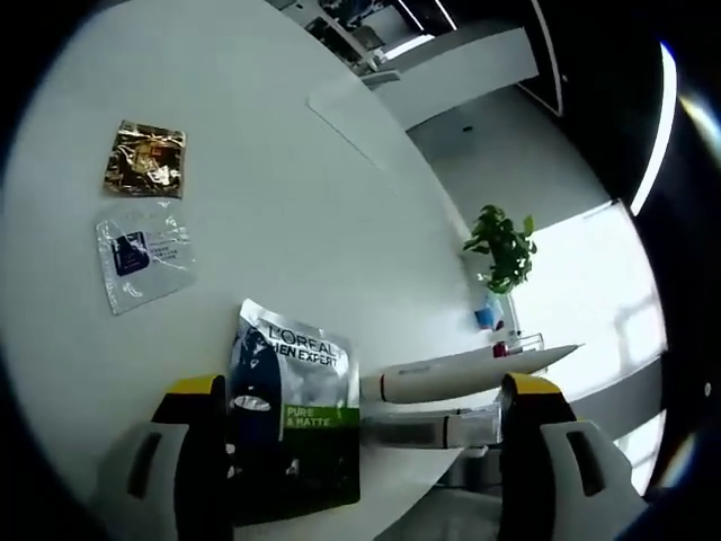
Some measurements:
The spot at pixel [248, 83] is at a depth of 20.6 centimeters.
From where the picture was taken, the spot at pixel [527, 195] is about 215.0 centimeters away.
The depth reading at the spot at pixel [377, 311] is 27.5 centimeters.
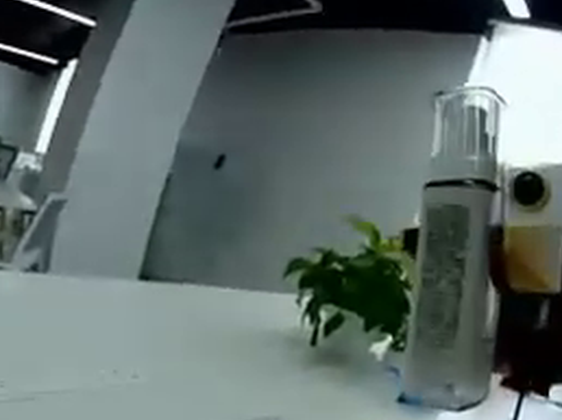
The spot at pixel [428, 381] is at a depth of 14.3 centimeters.
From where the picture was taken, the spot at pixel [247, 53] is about 403.3 centimeters away.
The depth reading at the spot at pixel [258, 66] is 388.6 centimeters.
